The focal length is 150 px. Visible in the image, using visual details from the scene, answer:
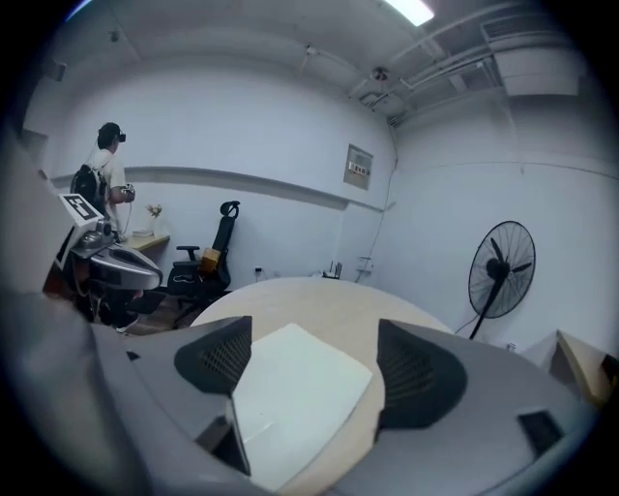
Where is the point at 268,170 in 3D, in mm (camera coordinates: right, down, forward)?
(-477, -832, 1451)

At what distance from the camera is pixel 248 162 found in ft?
4.43

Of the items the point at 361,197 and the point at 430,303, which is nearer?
the point at 430,303

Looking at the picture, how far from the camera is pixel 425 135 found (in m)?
1.52

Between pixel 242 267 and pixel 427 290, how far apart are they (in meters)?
2.35

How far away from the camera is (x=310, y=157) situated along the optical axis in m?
1.59

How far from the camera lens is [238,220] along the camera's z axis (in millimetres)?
1576

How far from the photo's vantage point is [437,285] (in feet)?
4.67

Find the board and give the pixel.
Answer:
[295,398]

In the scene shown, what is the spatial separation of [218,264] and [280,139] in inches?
57.84

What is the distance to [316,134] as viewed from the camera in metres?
1.54

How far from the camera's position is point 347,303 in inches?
26.11

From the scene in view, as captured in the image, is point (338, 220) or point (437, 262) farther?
point (338, 220)

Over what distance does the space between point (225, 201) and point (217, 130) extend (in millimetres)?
791

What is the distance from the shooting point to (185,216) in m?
1.32

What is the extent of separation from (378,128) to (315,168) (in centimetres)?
141.6

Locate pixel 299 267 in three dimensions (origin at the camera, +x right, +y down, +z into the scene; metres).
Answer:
(-0.178, 0.284, 2.009)

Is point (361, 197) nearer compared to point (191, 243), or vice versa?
point (191, 243)
